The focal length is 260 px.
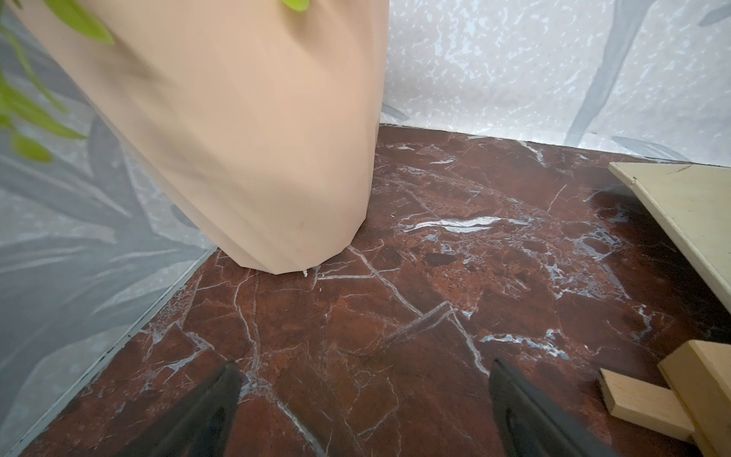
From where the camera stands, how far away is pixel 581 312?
0.627 feet

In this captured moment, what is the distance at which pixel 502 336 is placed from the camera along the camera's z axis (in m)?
0.183

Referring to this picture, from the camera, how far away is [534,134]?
0.377 meters

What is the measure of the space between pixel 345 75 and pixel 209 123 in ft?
0.224

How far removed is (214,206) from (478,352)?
0.638 ft

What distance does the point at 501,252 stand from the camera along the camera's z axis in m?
0.232

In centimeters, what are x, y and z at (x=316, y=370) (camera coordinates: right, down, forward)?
(-3.2, 9.1, 17.4)

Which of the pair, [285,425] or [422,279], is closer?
[285,425]

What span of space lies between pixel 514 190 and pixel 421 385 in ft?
0.746

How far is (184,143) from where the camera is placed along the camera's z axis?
0.121 m

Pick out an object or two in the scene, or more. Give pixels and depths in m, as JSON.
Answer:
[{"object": "peach flower pot", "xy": [253, 138], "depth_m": 0.126}]

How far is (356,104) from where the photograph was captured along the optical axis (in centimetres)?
14.9

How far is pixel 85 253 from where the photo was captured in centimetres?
21.3

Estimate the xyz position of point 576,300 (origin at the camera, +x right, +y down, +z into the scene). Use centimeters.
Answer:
(16.4, 5.3, 19.8)

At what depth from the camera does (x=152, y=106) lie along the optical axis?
10.7 cm

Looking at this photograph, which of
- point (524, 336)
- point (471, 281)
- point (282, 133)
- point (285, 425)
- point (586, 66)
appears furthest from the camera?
point (586, 66)

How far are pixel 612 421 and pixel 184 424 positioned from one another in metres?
0.214

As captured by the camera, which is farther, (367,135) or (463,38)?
(463,38)
